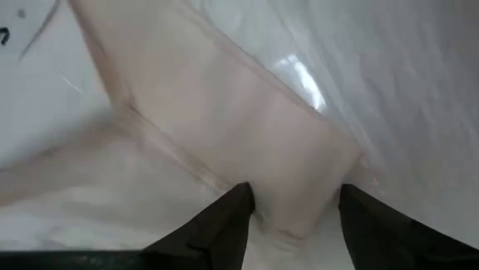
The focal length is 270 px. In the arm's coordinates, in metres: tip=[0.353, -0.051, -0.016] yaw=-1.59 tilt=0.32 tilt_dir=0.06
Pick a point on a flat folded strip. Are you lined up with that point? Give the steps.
Flat folded strip: pixel (287, 187)
Spot straight below the gripper: (293, 197)
Error right in the picture ≈ -0.003 m
Error up in the picture ≈ 0.005 m
Picture right, in the arm's axes = (cos(yaw), sin(yaw)) = (cos(-1.59), sin(-1.59)) = (-0.019, -1.000)
Picture up, in the arm's axes = (-sin(yaw), cos(yaw)) = (1.000, -0.019)
Move = error right * picture right + error up * picture up = -0.003 * (-0.019, -1.000) + 0.005 * (1.000, -0.019) = (0.005, 0.003) m
Target = tip + move = (0.353, -0.051) + (0.005, 0.003) = (0.358, -0.048) m
Distance to move = sqrt(0.005^2 + 0.003^2) = 0.006 m
Lined up (within 0.02 m)? 0.006 < 0.02, so yes
